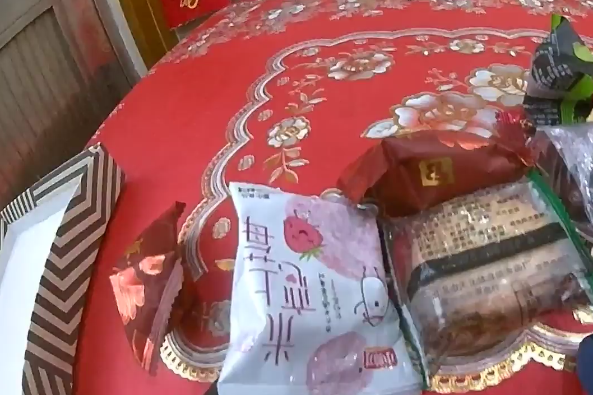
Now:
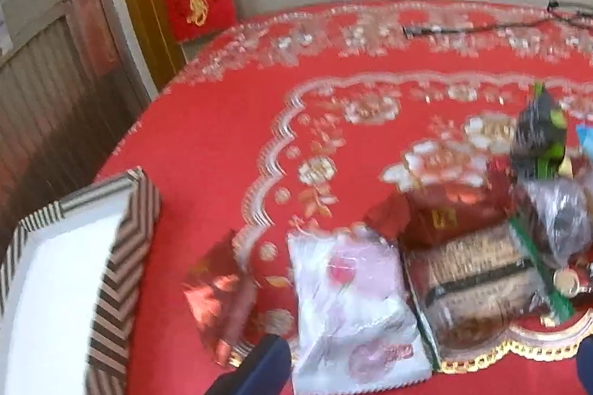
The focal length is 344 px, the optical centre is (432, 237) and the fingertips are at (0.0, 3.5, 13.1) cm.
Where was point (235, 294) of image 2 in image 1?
[163, 279]
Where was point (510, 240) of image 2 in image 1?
[530, 201]
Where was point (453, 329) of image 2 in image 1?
[446, 329]
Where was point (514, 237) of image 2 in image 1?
[535, 197]
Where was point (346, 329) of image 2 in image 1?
[303, 318]
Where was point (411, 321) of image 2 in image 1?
[393, 316]
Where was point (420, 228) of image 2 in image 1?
[402, 185]
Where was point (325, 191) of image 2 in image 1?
[294, 154]
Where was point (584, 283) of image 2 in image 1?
out of view
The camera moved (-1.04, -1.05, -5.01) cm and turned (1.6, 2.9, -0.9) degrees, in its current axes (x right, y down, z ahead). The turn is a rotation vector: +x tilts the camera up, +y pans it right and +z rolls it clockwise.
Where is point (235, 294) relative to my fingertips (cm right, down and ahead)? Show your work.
Match in image 1: (163, 279)
Lens distortion: too large to triangulate
Depth ~ 13.9 cm
Right of the camera ~ -9.2 cm
Down from the camera ~ 2.7 cm
Offset = (right, down, depth) - fingertips = (-9.2, 2.7, 13.9) - (0.0, 3.5, 13.1) = (-9.2, -0.8, 0.8) cm
Between the fingers? no
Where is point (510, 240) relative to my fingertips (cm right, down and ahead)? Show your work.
Match in image 1: (530, 201)
Lens distortion: small
Corrected for the turn = (530, 201) rotated by (-1.6, -2.9, 0.9) degrees = (512, 212)
Disparity in y = 212 - 240 = -28 px
Pixels from centre = 212 - 237 = -25 px
Depth = (focal length * move down - pixels from centre * move ahead) / disparity = (344 * (-1.05) - (-25) * (-5.01)) / (-28) = (-361.2 - 125.25) / (-28) = -486.45 / (-28) = 17.4 cm
Right of the camera = (x - centre x) * depth / focal length = (510 - 432) * 17.4 / 344 = 3.9 cm
Down from the camera = (y - centre y) * depth / focal length = (240 - 237) * 17.4 / 344 = 0.2 cm
Offset = (right, down, depth) - fingertips = (3.9, 0.2, 17.4) - (0.0, 3.5, 13.1) = (3.9, -3.3, 4.3) cm
Between the fingers? no
